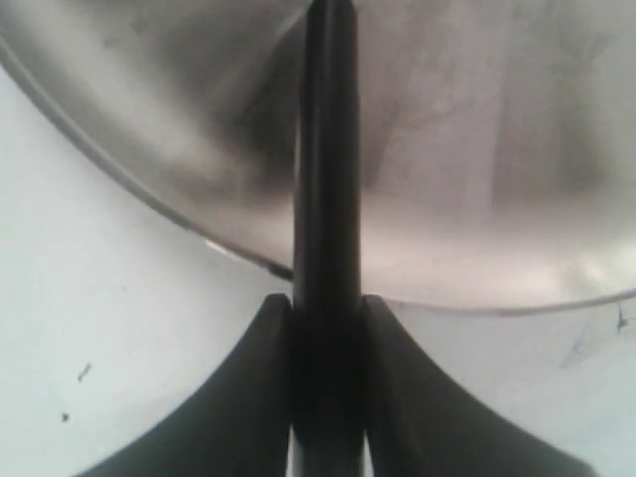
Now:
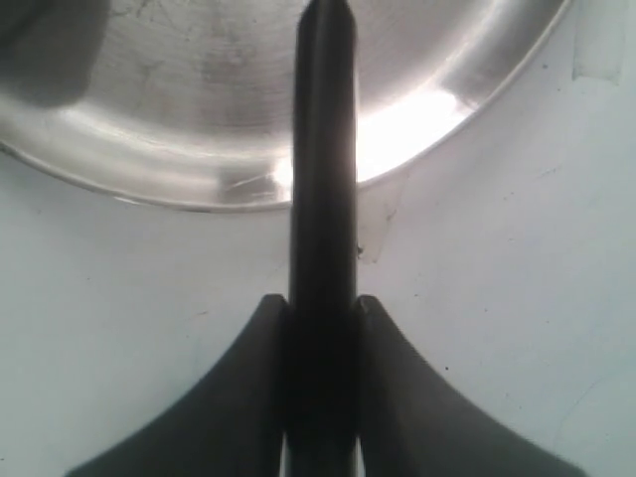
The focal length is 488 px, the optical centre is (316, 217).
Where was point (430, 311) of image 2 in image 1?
out of view
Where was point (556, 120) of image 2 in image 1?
out of view
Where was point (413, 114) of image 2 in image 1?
out of view
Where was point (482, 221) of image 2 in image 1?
out of view
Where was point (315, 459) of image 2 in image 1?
on the gripper
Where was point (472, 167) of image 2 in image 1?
out of view
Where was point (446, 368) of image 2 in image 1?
out of view
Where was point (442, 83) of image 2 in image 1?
out of view
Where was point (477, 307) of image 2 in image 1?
out of view
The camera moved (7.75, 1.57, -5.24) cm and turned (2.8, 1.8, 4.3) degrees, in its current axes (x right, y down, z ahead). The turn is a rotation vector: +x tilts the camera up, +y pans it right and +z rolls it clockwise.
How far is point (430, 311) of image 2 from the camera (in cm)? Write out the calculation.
Match in image 1: out of view, so can't triangulate
Estimated depth ~ 20.3 cm
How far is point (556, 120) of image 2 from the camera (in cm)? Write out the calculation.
Match in image 1: out of view, so can't triangulate
Estimated depth ~ 18.5 cm
